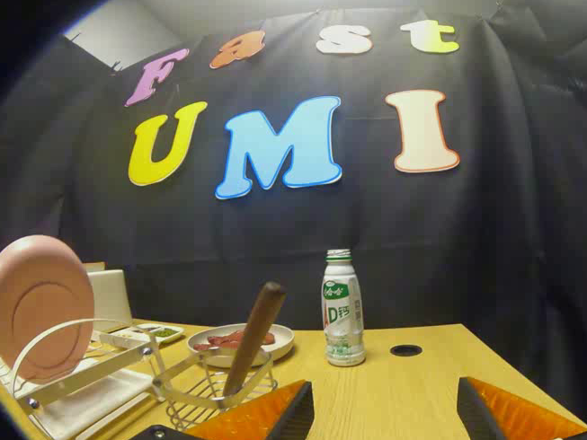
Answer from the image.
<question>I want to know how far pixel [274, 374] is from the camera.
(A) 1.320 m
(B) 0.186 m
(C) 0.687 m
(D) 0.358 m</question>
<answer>(D)</answer>
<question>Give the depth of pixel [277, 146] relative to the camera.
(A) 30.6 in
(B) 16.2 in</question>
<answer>(A)</answer>
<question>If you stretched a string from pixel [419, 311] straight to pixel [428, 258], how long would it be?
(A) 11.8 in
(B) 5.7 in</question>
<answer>(B)</answer>
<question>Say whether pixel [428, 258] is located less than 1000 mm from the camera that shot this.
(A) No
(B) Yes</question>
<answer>(B)</answer>
